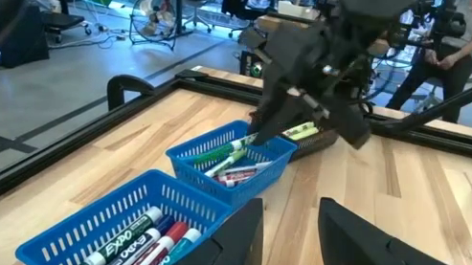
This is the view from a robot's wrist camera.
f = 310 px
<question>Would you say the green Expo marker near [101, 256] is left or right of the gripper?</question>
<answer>left</answer>
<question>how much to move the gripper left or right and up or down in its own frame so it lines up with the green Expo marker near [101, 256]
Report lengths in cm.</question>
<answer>left by 17 cm; down by 13 cm</answer>
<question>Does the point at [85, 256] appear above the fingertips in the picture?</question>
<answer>no</answer>
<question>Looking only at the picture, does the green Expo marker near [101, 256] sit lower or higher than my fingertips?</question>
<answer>lower</answer>
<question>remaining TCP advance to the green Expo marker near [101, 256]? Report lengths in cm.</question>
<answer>15 cm</answer>
